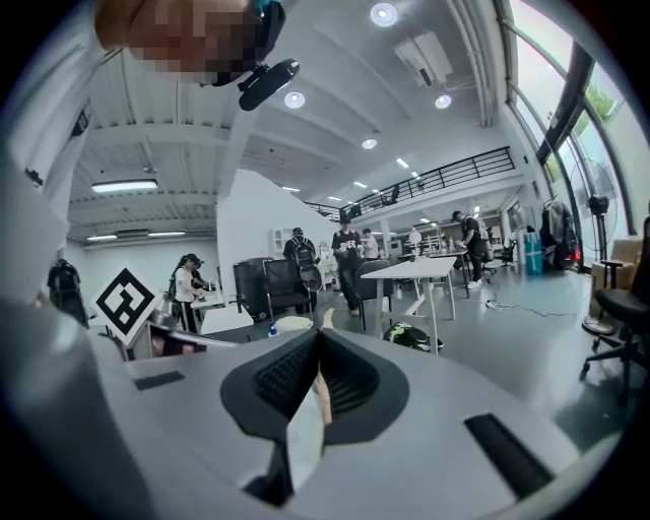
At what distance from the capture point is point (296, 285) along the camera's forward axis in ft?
7.482

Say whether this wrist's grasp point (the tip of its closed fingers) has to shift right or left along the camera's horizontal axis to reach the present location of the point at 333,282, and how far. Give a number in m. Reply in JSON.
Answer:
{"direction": "right", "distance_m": 0.282}

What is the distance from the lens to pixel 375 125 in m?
4.558

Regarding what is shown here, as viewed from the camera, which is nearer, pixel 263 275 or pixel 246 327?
pixel 246 327

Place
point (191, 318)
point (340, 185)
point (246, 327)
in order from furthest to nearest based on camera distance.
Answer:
point (340, 185)
point (191, 318)
point (246, 327)

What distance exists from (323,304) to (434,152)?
607.8 cm

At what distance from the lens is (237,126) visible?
115.3 centimetres

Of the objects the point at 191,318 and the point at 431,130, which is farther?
the point at 431,130

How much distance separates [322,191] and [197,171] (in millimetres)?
6672

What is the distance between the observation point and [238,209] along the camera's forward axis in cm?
329.1

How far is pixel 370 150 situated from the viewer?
555.1cm

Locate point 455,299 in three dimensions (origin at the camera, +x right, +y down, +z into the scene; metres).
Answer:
(2.087, 0.674, 1.942)

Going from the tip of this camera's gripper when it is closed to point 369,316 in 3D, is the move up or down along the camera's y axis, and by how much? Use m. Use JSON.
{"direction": "down", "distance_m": 0.804}

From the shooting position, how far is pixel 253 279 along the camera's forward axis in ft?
7.779

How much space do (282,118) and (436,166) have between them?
5527 millimetres

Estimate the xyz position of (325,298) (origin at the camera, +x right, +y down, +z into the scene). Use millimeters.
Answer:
(43, 957, 3458)

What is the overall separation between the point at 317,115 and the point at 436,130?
13.596 feet

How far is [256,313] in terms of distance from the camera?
2326mm

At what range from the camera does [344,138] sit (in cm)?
518.6

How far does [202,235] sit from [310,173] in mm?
5686

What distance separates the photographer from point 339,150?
237.38 inches

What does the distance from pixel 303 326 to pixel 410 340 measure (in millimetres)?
842

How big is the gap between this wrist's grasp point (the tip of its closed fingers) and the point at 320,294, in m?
3.926

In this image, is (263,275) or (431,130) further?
(431,130)

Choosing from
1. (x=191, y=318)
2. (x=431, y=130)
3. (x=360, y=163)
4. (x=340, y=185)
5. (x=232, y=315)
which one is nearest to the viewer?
(x=232, y=315)

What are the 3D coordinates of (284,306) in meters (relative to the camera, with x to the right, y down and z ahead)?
(-0.457, 0.587, 1.734)

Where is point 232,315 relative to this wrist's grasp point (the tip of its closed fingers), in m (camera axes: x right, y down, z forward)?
(-0.865, 0.508, 1.178)
